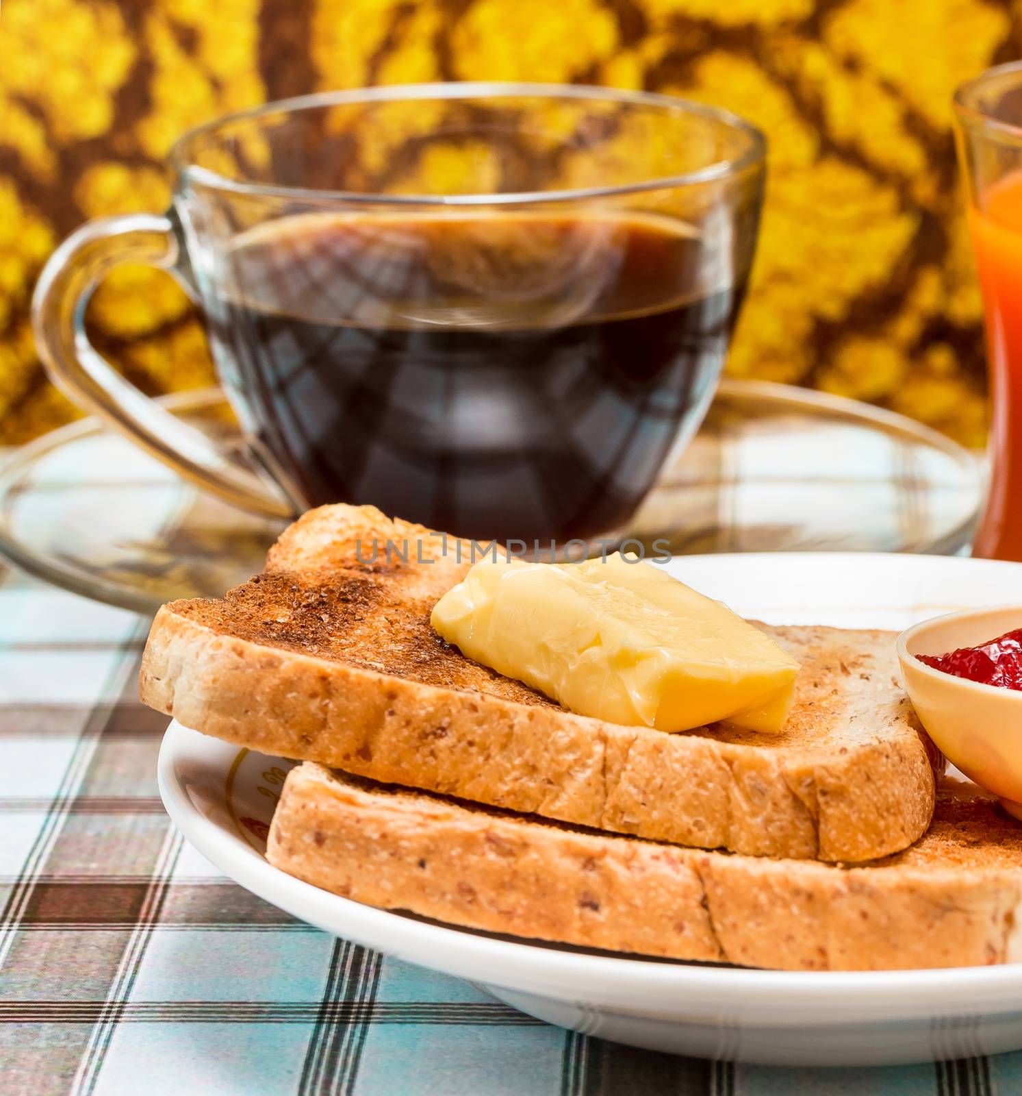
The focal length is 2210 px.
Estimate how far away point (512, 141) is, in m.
0.396
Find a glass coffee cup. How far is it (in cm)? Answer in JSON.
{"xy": [439, 297], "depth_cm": 34.5}
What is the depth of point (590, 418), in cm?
35.7
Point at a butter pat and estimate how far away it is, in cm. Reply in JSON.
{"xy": [618, 644], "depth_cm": 26.4}
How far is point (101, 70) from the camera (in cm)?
45.5
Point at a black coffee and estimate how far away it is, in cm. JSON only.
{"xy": [472, 363], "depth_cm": 34.5}
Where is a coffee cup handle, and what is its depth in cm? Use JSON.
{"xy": [109, 383], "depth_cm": 37.4}
